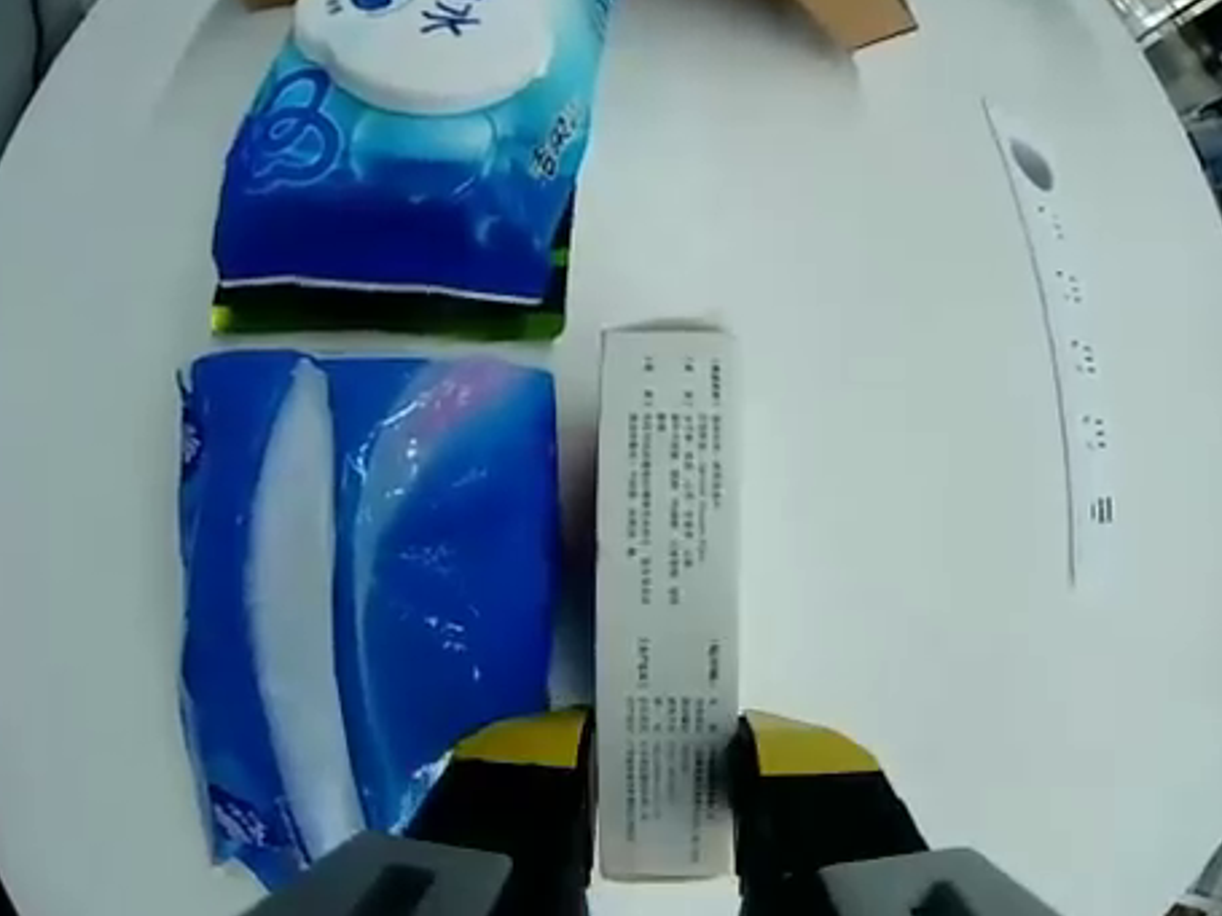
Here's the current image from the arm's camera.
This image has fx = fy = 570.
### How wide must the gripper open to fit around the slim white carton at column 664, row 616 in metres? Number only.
0.026

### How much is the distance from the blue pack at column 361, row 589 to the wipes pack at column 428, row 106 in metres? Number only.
0.103

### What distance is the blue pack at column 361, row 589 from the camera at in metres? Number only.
0.091

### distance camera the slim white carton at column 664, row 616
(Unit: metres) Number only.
0.102

